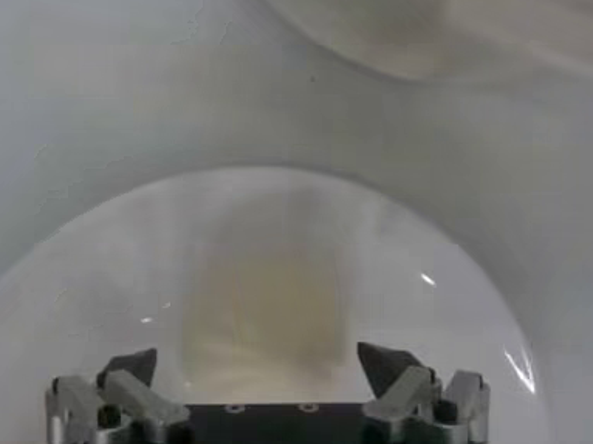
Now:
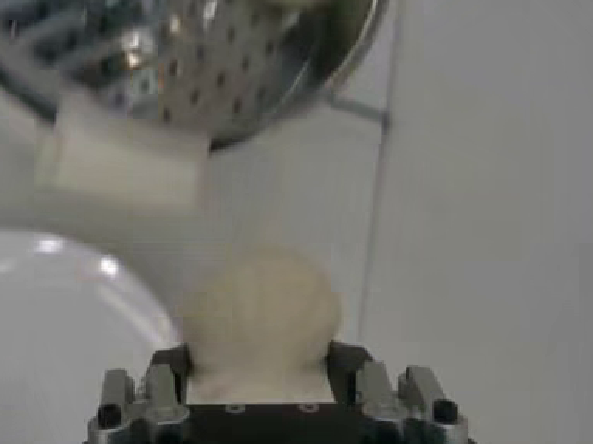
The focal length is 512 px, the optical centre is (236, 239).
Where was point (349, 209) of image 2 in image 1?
out of view
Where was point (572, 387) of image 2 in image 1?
out of view
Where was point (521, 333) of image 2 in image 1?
out of view
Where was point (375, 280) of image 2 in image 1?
out of view
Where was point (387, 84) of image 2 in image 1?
out of view
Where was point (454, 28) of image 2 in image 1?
out of view
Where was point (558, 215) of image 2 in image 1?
out of view
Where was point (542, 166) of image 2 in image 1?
out of view
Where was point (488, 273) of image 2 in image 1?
out of view
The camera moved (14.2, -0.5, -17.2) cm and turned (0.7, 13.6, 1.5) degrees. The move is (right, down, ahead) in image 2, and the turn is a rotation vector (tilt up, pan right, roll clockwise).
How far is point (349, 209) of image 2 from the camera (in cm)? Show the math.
Match in image 1: out of view, so can't triangulate
Depth ≈ 58.1 cm
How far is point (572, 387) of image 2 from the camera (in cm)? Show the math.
Match in image 1: out of view, so can't triangulate
Depth ≈ 69.9 cm
